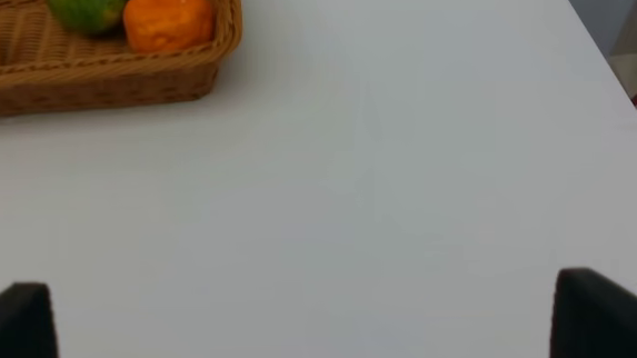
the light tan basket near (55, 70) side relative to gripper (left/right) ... Left.
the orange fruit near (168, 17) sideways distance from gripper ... Left: 3.5 inches.
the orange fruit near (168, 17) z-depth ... 20.4 inches.
